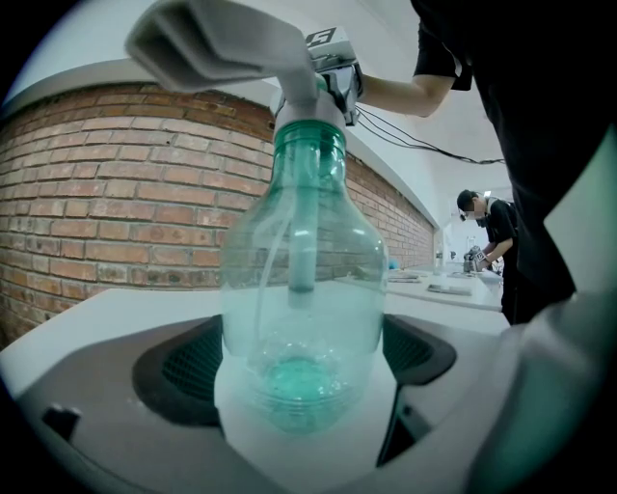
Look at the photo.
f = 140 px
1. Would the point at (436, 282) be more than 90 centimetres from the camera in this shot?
No.
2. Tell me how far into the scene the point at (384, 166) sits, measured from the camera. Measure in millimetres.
About 776 millimetres from the camera.
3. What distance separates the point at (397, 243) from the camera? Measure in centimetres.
112.5 centimetres, roughly.
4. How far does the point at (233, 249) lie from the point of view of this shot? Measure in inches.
Approximately 3.2 inches.
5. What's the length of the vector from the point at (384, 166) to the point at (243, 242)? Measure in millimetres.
1001 millimetres or so.
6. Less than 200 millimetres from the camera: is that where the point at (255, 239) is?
Yes.
